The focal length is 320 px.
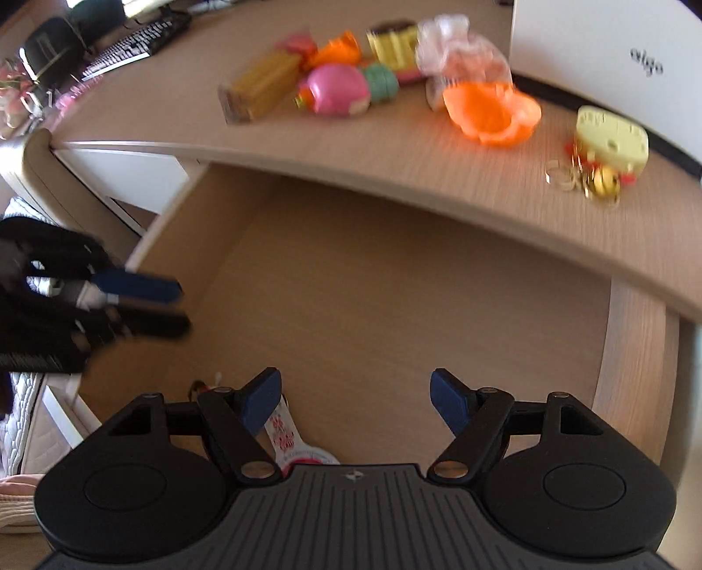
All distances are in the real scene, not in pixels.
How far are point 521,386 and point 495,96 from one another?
22.9cm

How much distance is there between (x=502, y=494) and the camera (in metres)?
0.046

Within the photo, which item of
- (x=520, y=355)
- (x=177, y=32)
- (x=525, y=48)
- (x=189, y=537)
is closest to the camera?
(x=189, y=537)

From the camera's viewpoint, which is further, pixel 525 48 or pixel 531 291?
pixel 531 291

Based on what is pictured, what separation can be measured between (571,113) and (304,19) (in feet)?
1.249

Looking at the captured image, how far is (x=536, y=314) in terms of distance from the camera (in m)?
0.271

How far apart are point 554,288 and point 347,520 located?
309 mm

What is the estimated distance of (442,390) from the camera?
0.354ft

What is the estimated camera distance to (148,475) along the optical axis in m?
0.048

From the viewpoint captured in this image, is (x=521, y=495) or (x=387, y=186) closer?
(x=521, y=495)

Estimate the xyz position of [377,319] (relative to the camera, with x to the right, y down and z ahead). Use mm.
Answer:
(26, 25, 298)

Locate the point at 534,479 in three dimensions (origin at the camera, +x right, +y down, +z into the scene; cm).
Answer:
(3.5, 3.6, 4.8)

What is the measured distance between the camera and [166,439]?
61mm

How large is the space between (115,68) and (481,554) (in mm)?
977

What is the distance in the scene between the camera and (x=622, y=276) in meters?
0.158

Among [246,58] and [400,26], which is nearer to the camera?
[400,26]

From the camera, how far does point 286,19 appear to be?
0.367 meters

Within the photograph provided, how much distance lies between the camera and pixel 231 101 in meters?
0.227

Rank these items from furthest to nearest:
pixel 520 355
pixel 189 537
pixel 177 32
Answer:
1. pixel 177 32
2. pixel 520 355
3. pixel 189 537

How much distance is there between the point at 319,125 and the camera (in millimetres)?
235

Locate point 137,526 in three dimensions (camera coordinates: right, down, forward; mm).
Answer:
(-34, 38, 35)

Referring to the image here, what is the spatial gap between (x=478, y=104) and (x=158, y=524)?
0.808 feet

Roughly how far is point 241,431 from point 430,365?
22.8 centimetres
